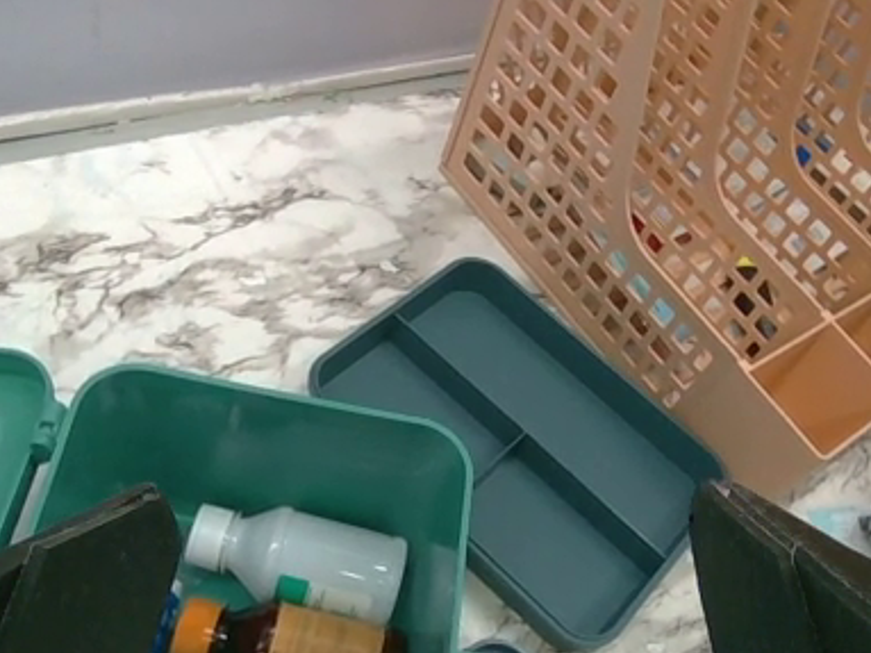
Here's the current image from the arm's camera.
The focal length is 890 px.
end effector lateral offset to the white bottle at pixel x=292, y=556 (meters; count left as positive) ... 0.07
